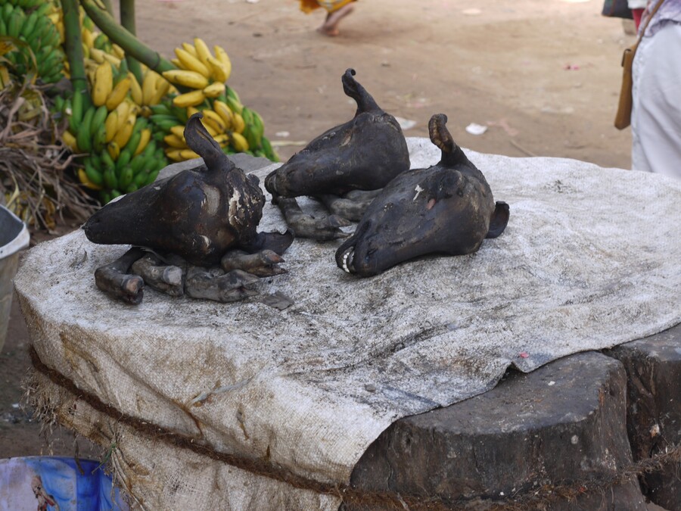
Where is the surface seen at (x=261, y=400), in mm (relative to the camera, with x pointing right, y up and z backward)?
(-169, -310, -1727)

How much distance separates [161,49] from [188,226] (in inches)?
255

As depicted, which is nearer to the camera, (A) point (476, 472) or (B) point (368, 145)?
(A) point (476, 472)

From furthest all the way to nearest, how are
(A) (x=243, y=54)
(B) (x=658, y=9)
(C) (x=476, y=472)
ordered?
(A) (x=243, y=54) → (B) (x=658, y=9) → (C) (x=476, y=472)

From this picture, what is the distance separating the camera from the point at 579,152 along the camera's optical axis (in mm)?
6219

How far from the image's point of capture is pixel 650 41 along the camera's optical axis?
12.5 feet

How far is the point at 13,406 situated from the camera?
3352mm

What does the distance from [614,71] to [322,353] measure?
704cm

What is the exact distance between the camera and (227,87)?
470 cm

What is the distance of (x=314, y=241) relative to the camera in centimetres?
244

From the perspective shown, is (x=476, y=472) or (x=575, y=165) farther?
(x=575, y=165)

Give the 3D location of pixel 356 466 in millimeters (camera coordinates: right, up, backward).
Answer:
(34, -436, -1674)

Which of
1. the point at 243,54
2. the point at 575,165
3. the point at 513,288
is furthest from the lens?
the point at 243,54

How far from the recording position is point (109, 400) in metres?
1.98

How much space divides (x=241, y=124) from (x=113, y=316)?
2609mm

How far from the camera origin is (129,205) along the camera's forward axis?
2.18 m

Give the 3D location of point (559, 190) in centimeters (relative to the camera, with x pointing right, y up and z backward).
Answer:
(78, 23, -288)

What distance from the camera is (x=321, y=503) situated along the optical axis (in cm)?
171

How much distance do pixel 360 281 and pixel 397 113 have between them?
4.90 metres

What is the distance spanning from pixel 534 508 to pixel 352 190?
1.22 metres

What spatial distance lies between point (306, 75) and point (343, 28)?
189 cm

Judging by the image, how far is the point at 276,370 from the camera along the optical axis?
5.83 ft

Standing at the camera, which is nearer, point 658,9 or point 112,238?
point 112,238
